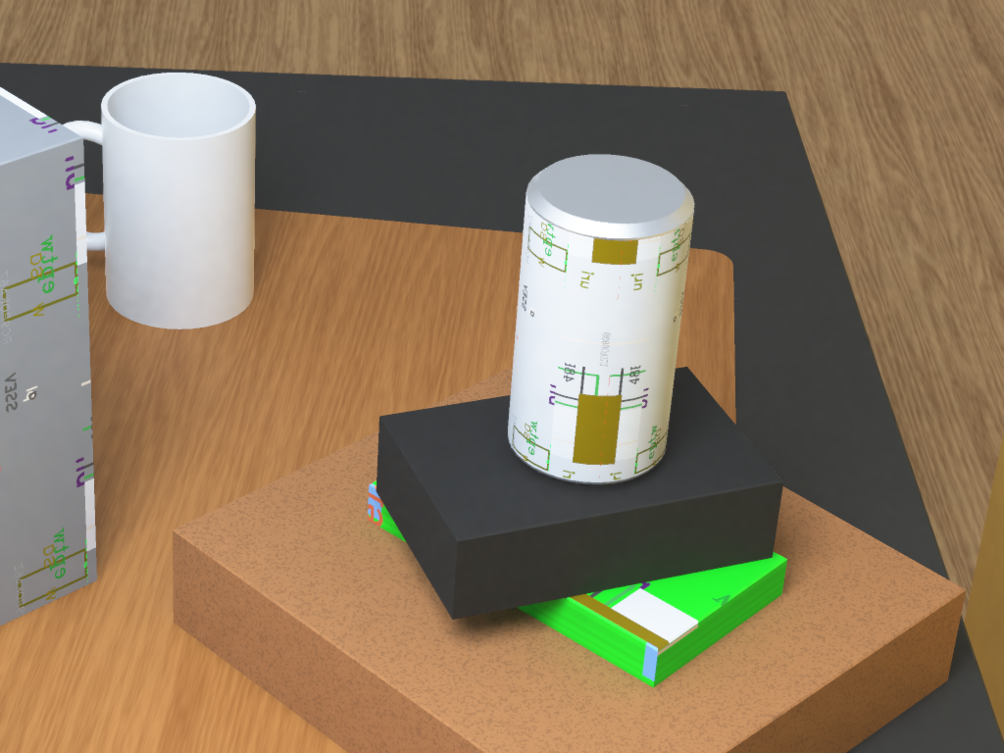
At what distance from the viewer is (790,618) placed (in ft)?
3.38

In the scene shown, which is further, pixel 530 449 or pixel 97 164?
pixel 97 164

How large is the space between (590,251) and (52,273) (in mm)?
230

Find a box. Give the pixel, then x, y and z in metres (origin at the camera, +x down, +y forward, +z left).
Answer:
(564, 530), at (0.062, 0.979, -0.025)

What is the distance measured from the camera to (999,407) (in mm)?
2450

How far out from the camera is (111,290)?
4.282 ft

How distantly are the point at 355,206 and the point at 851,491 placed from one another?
1.218 ft

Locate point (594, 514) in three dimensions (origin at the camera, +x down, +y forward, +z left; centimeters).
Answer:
(5.5, 98.1, -3.7)

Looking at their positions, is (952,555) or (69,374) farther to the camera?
(952,555)

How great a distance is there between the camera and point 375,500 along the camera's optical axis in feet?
3.48

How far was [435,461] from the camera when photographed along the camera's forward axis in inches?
39.59

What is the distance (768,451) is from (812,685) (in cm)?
25.5

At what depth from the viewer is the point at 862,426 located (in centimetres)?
125.8

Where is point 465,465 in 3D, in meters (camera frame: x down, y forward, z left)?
(0.036, 1.005, 0.015)

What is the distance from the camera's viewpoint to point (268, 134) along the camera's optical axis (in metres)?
1.49

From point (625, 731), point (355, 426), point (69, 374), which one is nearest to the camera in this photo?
point (625, 731)

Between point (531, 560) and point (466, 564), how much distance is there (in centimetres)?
2.9

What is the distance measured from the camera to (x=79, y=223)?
100.5 centimetres
